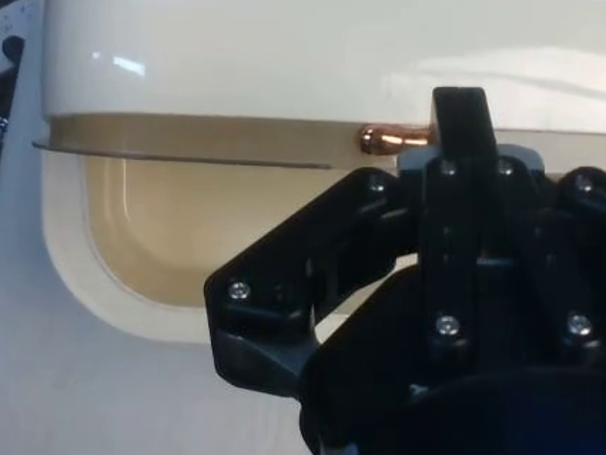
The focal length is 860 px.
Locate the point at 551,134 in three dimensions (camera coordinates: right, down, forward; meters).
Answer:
(0.103, -0.038, 0.360)

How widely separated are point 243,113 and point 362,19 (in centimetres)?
6.2

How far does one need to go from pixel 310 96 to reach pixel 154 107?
6.2 cm

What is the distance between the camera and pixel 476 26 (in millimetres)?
356

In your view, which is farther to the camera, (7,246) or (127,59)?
(7,246)

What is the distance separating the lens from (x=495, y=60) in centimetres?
35.6

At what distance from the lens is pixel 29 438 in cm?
63.5

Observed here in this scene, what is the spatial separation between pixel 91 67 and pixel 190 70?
4.0cm

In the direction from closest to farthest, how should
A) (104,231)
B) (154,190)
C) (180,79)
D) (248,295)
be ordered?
(248,295)
(180,79)
(104,231)
(154,190)

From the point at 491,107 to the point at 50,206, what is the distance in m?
0.247

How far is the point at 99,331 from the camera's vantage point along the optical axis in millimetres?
633

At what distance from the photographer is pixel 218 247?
623 mm

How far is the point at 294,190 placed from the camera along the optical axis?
620mm

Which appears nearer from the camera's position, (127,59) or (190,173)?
(127,59)

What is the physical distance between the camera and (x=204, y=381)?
0.636 m

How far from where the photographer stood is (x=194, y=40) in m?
0.350

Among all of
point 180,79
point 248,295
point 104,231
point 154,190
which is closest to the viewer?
point 248,295

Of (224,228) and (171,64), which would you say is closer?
(171,64)

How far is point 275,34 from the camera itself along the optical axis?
35.1cm

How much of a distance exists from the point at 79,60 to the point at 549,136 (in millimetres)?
194

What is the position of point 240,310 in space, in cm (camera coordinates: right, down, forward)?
(-1.1, 1.5, 15.7)

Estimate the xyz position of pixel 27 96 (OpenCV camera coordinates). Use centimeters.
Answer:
(-18.9, -9.0, 61.1)
